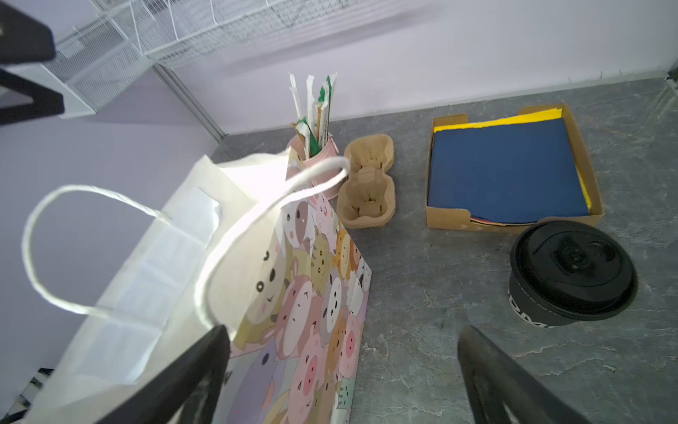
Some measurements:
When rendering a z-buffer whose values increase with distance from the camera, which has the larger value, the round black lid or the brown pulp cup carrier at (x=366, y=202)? the brown pulp cup carrier
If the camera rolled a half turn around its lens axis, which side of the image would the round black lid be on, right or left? left
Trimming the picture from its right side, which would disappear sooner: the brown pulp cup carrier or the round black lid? the round black lid
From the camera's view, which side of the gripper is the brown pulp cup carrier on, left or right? right
